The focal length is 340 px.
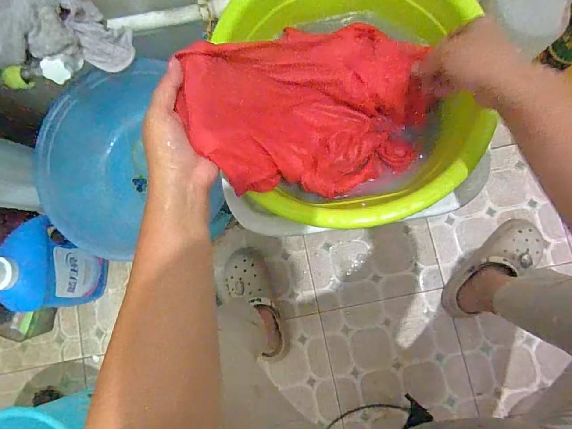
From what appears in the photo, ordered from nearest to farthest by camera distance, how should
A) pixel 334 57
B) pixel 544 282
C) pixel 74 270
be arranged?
pixel 334 57 → pixel 544 282 → pixel 74 270

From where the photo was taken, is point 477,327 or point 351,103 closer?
point 351,103

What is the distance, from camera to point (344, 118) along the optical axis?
1.403ft

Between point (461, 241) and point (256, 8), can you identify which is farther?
point (461, 241)

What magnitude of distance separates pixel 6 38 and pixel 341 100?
45.4 centimetres

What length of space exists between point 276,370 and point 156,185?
25.12 inches

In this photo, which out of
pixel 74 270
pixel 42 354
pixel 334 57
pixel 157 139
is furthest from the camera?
pixel 42 354

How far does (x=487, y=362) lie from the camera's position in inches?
30.32

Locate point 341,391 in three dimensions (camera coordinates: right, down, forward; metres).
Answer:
(0.129, 0.414, 0.792)

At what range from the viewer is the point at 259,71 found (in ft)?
1.236

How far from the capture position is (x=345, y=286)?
2.686 ft

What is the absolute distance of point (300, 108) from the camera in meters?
0.413

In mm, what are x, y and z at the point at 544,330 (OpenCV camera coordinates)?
(431, 194, 567)

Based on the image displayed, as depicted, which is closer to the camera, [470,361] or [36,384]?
[470,361]

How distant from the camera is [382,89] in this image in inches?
16.38

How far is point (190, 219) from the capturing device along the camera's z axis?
1.040ft

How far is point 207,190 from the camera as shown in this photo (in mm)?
331

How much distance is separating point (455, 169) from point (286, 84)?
21.4 cm

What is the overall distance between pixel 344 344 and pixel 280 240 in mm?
292

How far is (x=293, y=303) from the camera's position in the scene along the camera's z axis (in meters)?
0.819

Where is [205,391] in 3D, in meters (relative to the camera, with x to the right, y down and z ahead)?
(-0.071, 0.158, 0.302)

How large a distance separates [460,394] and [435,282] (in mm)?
255

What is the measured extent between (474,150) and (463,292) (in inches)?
19.76
